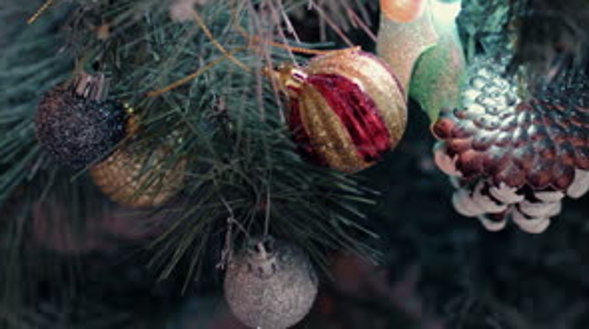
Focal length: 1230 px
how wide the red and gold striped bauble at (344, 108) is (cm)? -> 6 centimetres.
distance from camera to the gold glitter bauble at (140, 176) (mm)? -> 585 millimetres.
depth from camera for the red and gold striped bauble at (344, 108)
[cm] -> 56 centimetres.
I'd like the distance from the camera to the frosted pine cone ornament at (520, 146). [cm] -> 56 centimetres.
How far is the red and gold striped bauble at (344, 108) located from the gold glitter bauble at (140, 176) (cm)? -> 11 centimetres.
